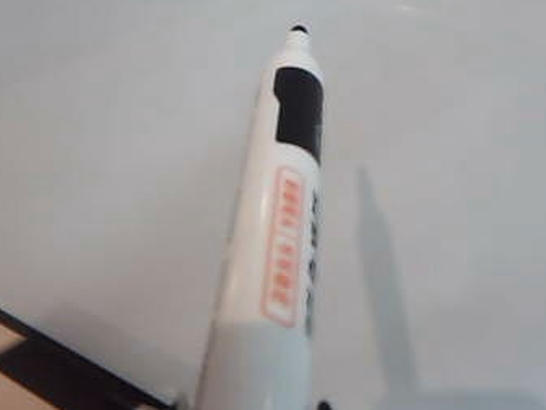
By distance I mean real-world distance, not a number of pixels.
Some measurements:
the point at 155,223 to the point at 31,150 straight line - 0.104 m
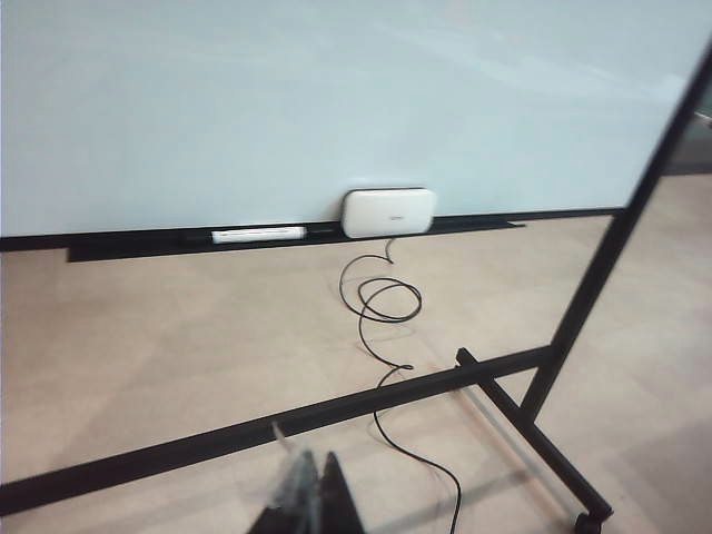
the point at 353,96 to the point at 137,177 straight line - 0.246 m
